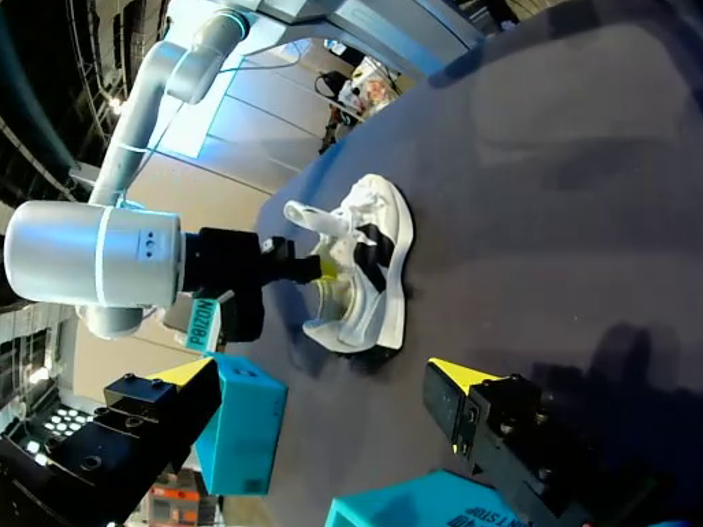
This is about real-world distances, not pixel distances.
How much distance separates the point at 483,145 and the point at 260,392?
0.602 m

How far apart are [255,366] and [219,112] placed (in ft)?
7.549

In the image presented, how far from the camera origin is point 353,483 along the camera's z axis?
0.341 metres

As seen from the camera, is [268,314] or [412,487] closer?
[412,487]

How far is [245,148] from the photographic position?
2.301m

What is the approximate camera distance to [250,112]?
7.513ft

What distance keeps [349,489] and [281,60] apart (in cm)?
330.9

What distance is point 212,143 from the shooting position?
2.123 meters

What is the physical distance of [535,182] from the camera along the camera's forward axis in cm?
27.0

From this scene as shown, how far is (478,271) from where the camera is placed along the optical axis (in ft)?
1.022

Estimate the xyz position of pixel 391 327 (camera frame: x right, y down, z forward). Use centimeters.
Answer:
(5.4, 8.4, 37.3)

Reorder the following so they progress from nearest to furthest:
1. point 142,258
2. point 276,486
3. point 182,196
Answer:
point 142,258 < point 276,486 < point 182,196

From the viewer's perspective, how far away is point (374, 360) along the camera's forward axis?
407mm

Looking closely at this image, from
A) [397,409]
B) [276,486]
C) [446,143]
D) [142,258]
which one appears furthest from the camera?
[276,486]

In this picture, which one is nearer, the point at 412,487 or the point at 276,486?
the point at 412,487

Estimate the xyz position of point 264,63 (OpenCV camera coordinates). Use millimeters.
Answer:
(-830, -2021, 2317)

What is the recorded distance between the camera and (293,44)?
2336 millimetres

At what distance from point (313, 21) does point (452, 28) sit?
411mm

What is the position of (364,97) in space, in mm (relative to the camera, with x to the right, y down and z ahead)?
(143, -1442, 2239)

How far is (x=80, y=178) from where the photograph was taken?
3.523 metres

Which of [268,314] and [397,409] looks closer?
[397,409]

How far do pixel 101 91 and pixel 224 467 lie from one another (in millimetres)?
6348

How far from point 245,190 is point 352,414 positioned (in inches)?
89.05
